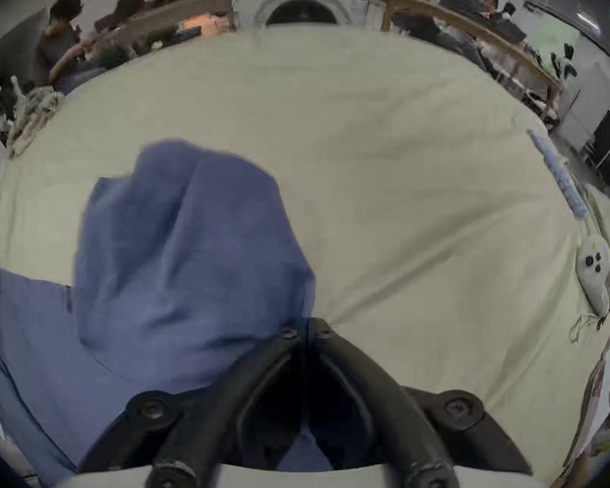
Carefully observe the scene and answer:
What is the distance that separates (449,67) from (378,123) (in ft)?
1.424

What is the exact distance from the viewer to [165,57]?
343 millimetres

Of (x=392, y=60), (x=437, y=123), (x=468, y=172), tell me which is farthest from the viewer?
(x=392, y=60)

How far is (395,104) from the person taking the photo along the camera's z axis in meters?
0.203

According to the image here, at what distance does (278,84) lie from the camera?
215 millimetres

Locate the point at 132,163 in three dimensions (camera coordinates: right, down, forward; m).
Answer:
(-0.175, -0.077, 0.164)

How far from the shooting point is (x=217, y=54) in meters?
0.296

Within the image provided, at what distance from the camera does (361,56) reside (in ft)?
0.919

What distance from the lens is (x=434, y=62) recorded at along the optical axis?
326mm

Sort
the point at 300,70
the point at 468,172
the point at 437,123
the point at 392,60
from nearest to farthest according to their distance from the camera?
the point at 468,172 → the point at 437,123 → the point at 300,70 → the point at 392,60

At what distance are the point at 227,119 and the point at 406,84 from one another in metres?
0.255

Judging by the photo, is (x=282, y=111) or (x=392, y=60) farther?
(x=392, y=60)

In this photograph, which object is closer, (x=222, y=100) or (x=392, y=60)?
(x=222, y=100)

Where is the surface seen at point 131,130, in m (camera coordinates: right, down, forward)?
(-0.218, -0.137, 0.189)

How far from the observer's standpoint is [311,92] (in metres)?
0.206

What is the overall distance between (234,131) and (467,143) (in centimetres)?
25.4

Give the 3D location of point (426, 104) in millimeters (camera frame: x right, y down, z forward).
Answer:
(158, -175, 211)

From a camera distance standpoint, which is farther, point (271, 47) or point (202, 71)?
point (271, 47)

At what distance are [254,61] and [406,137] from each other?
27.3 centimetres

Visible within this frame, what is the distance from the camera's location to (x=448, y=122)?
198 millimetres

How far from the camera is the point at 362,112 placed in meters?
0.191

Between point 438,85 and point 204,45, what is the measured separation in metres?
0.549

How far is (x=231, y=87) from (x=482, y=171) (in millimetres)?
310
